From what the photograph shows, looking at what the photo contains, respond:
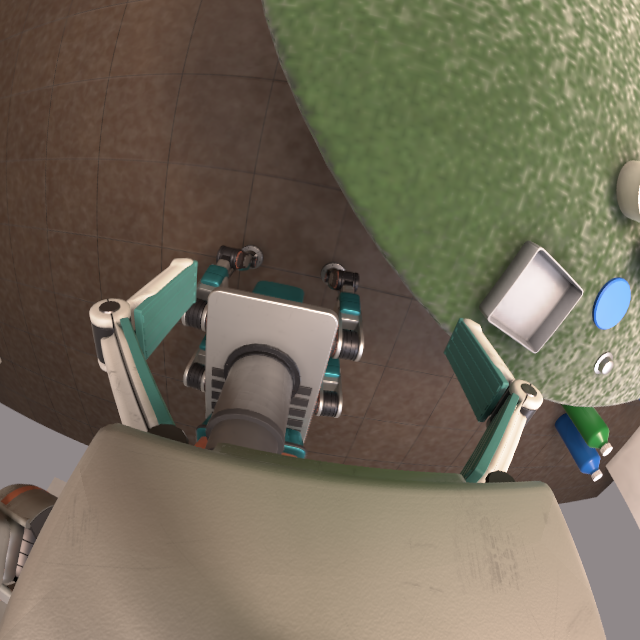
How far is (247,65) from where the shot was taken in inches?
34.50

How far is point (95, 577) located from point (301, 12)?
46.4 cm

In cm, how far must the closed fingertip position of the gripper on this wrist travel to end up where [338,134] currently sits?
27.4

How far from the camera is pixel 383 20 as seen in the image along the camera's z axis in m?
0.27

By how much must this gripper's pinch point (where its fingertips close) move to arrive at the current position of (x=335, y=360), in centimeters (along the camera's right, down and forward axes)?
(4.4, 13.4, 85.2)

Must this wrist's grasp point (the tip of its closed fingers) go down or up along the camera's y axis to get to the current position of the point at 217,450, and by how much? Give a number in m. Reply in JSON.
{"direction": "down", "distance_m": 0.031}

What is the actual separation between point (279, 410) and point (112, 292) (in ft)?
3.83

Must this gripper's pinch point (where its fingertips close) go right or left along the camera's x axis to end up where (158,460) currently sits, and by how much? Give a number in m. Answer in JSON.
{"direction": "left", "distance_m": 0.031}

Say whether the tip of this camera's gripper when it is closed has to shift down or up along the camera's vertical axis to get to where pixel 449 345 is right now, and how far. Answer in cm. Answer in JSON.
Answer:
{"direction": "down", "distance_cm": 2.1}

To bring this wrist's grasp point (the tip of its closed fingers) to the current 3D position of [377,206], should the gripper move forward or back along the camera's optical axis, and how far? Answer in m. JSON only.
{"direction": "forward", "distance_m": 0.213}

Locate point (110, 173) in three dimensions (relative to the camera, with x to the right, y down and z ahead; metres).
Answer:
(-0.861, -0.602, 1.056)

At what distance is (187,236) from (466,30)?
117.1 cm

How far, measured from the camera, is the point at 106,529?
0.03 metres

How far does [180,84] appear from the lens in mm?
900

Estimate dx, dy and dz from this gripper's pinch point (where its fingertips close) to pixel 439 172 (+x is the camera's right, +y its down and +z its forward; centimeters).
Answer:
(14.4, -17.7, 18.7)

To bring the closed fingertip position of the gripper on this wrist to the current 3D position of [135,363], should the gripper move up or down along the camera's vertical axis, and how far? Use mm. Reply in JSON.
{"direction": "down", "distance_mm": 19}

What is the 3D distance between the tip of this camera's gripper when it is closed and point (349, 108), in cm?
28.9

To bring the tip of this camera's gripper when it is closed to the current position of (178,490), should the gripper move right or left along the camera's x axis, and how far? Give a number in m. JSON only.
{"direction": "left", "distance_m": 0.026}

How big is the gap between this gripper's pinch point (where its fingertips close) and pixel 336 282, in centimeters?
79.8

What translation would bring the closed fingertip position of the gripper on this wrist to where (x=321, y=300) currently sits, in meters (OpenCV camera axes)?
(0.001, -0.072, 1.142)
